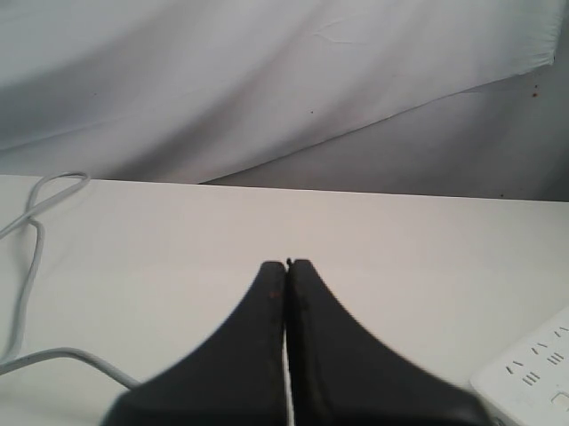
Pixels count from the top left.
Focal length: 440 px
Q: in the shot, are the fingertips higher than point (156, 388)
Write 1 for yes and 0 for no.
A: 1.
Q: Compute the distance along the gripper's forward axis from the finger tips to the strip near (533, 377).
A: 18.0 centimeters.
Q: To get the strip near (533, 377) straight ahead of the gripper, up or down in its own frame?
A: Down.
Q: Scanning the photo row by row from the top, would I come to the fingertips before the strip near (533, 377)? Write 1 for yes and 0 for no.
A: 1.
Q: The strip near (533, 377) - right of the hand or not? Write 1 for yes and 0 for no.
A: 1
